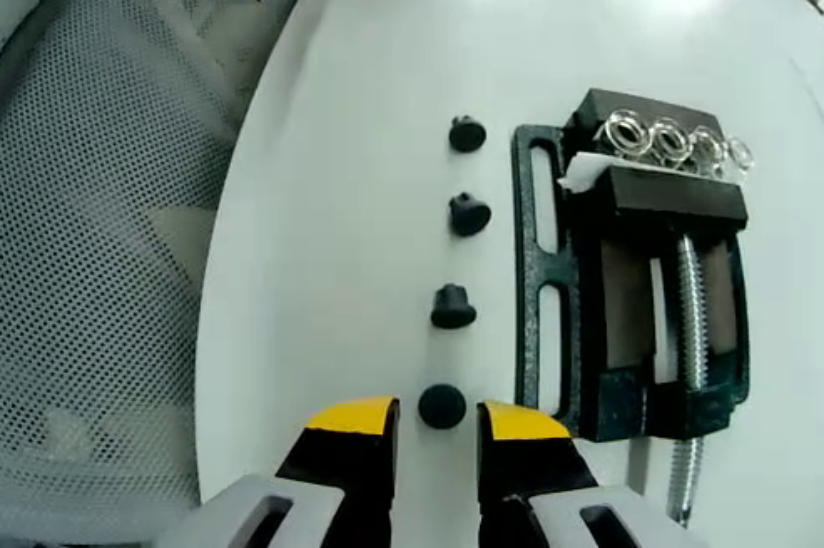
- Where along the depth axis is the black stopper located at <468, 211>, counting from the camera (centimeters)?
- 15.2 centimeters or so.
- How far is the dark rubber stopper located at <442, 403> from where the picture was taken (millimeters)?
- The dark rubber stopper located at <442, 403> sits about 126 millimeters away.
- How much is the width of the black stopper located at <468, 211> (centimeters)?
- Approximately 1.8 centimeters.
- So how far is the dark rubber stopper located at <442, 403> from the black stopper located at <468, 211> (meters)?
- Looks like 0.080 meters.
